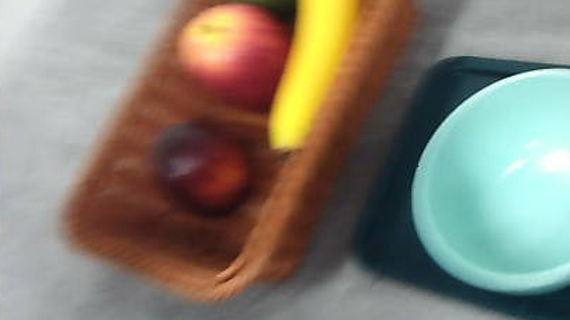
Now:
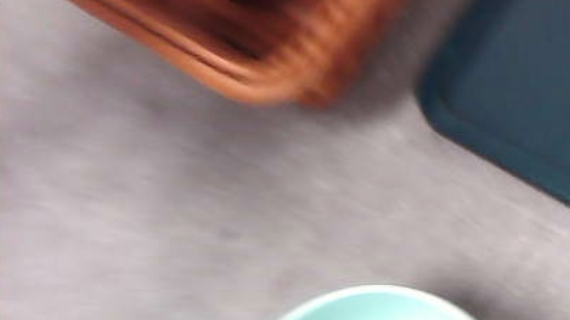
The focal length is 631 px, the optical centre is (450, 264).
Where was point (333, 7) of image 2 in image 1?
[261, 214]
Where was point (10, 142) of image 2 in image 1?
out of view
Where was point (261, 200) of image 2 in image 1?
out of view
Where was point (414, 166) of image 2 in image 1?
[359, 310]
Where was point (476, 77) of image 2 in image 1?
[393, 228]
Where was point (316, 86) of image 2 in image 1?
[269, 269]
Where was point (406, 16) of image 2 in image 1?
[334, 193]
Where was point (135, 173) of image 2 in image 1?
out of view
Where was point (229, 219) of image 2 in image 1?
out of view
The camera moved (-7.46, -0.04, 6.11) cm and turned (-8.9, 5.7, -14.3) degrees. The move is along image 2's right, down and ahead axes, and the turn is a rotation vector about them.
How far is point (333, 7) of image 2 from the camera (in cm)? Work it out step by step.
Same point in image 1: (261, 214)
Lens distortion: small
Without the rotation = (261, 214) rotated by (8.9, -5.7, 14.3) degrees = (216, 54)
Parallax in x = 216 - 333 = -117 px
Pixels from centre = 216 - 450 = -234 px
Depth = (focal length · move right - pixels from centre · move ahead) / parallax = (631 · (-7.46) - (-234) · 6.11) / (-117) = (-4707.26 - (-1429.74)) / (-117) = -3277.52 / (-117) = 28.0 cm
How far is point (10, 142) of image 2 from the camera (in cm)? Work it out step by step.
Same point in image 1: out of view, so can't triangulate
Depth ≈ 38.6 cm
